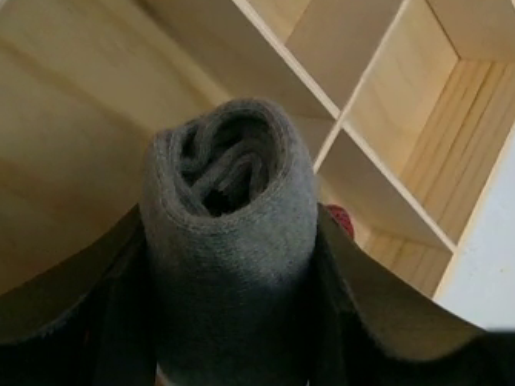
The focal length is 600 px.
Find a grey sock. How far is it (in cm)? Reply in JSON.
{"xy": [228, 191], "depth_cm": 11.8}
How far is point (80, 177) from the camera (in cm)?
19.3
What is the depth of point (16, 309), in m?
0.079
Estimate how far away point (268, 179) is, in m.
0.118
